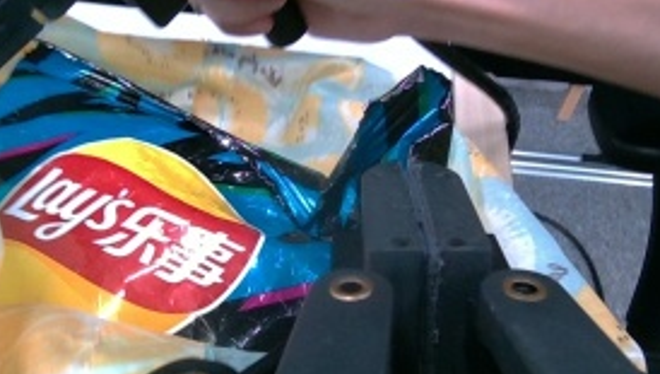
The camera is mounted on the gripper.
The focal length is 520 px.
Which is more close to camera, the spot at [408, 27] or the spot at [401, 56]? the spot at [408, 27]
What distance separates the spot at [461, 8] from the camera? No need to be exact. Spell it out. twenty-two centimetres
Work out how far the spot at [437, 244] is from the camera's viewpoint. No need to be exact. Spell it out. eight centimetres
How far from the camera would you say the spot at [523, 182] is? No need to be exact. Spell it out. one hundred thirty-one centimetres
From the camera, how far is the spot at [345, 339]? No need to be exact. Spell it out. six centimetres
From this vantage point, how far off is the spot at [213, 1]? No need to be exact. Spell it out. twenty-two centimetres
What is the true 3D distance from the spot at [408, 27] to the spot at [345, 339]? No need to be exact. Spell it out. nineteen centimetres
